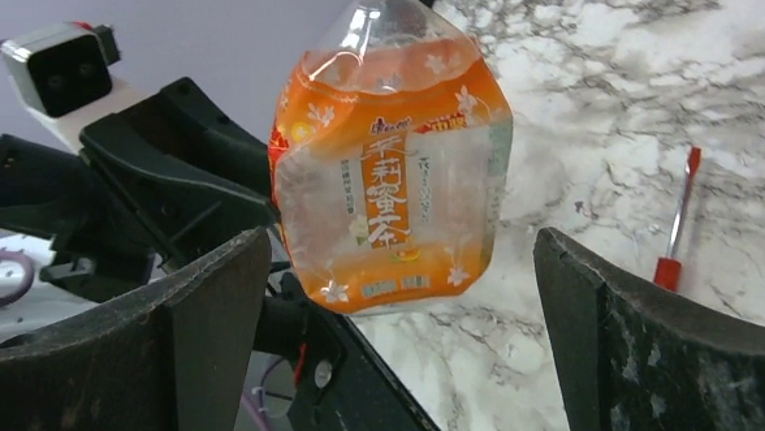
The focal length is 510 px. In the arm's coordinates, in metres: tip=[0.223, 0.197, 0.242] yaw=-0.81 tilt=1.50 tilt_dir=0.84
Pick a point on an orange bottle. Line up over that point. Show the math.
Orange bottle: pixel (392, 141)
Spot straight below the gripper: (716, 364)
Error right in the picture: about -0.036 m
Error up in the picture: about 0.070 m
Picture right, in the arm's axes = (cos(yaw), sin(yaw)) = (cos(-0.81), sin(-0.81)) = (0.689, -0.724)
Picture up, in the arm's axes = (-sin(yaw), cos(yaw)) = (0.724, 0.689)
Move = error right * picture right + error up * picture up = -0.036 * (0.689, -0.724) + 0.070 * (0.724, 0.689) = (0.026, 0.074) m
Target = tip + move = (0.223, 0.197) + (0.026, 0.074) = (0.249, 0.271) m
Distance to move = sqrt(0.026^2 + 0.074^2) = 0.078 m
Lined up before moving (within 0.02 m)? 0.078 >= 0.02, so no
